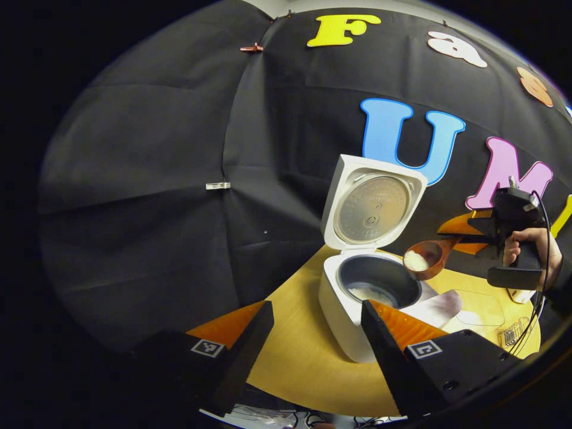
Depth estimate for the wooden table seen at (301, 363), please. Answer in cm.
25.8 centimeters
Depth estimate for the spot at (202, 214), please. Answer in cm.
63.8 centimeters
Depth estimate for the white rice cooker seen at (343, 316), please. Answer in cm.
28.1 centimeters
